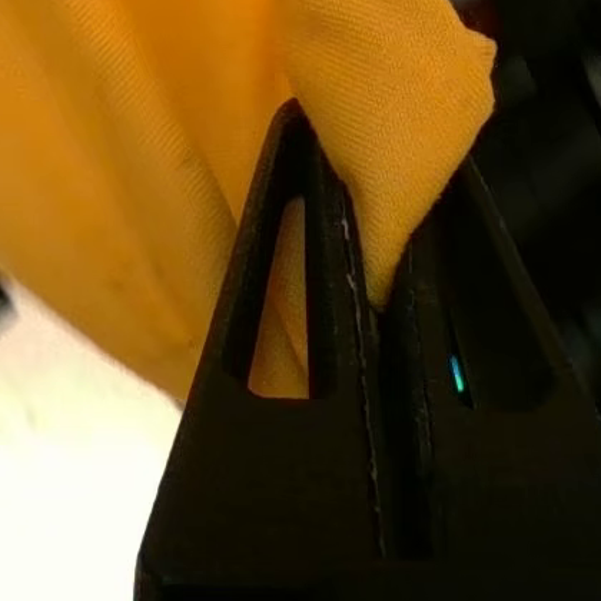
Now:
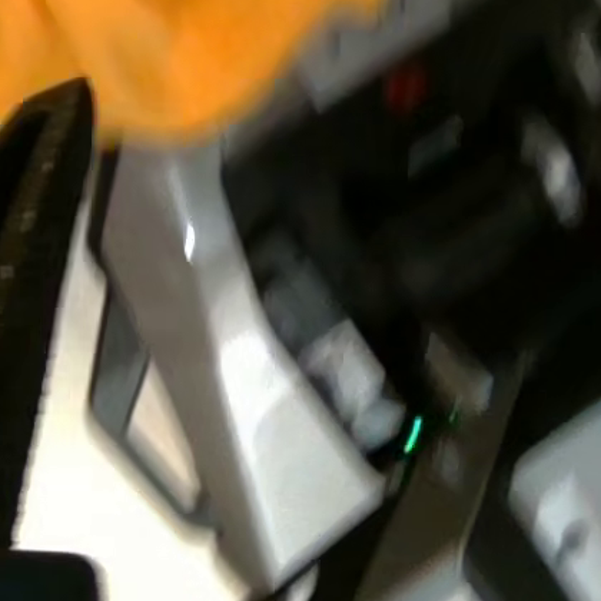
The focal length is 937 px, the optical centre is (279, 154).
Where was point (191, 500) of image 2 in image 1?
hidden
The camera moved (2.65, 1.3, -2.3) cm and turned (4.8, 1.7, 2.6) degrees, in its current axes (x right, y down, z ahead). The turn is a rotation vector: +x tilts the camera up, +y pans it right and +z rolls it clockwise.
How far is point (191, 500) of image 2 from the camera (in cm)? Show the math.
Same point in image 1: hidden, so can't triangulate
Depth by eye: about 67.6 cm
